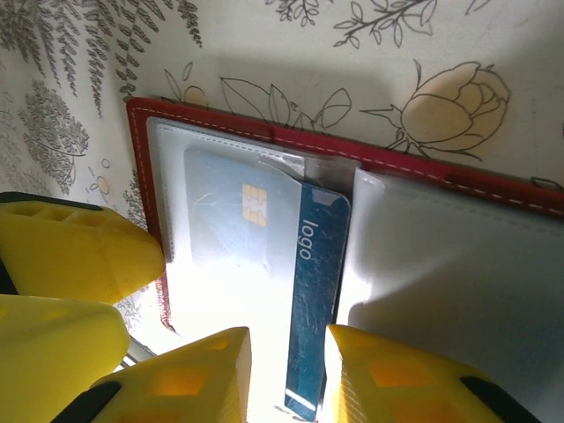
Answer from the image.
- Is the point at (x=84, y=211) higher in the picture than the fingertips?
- Yes.
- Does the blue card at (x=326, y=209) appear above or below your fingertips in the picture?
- Above.
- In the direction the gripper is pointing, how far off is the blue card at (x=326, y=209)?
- 0.9 centimetres.
